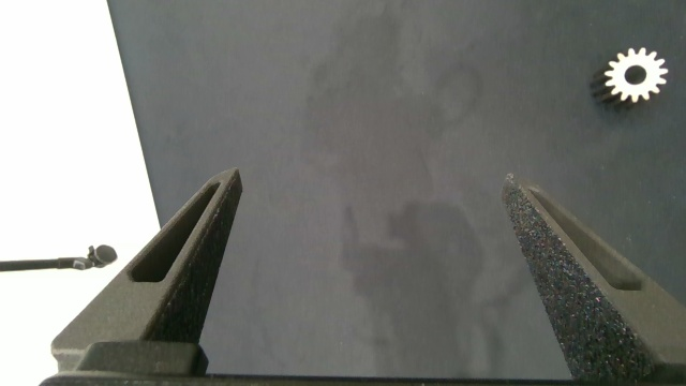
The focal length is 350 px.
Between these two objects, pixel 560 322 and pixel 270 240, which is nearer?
pixel 560 322

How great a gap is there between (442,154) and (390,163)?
1.90 inches

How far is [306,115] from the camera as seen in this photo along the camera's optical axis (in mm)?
351

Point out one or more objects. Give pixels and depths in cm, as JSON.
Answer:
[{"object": "loose gear", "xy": [637, 74], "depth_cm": 27.4}]

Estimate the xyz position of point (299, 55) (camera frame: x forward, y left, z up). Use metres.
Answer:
(0.352, 0.044, 0.139)

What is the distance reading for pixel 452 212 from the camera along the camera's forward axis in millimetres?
322

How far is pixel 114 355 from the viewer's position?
2.39 inches

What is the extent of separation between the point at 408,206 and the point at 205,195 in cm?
24.9

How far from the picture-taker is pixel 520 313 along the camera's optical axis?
31.0 cm

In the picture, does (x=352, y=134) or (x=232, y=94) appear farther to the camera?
(x=232, y=94)

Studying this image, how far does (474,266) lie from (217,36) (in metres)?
0.351

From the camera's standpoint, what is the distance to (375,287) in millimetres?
339

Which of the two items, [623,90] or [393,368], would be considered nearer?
[623,90]

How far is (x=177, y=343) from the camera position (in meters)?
0.064

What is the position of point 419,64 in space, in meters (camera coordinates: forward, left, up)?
(0.328, -0.073, 0.121)

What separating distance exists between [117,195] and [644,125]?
526 millimetres

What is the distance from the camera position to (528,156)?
1.010 feet

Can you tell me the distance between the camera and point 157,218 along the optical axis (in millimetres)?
387
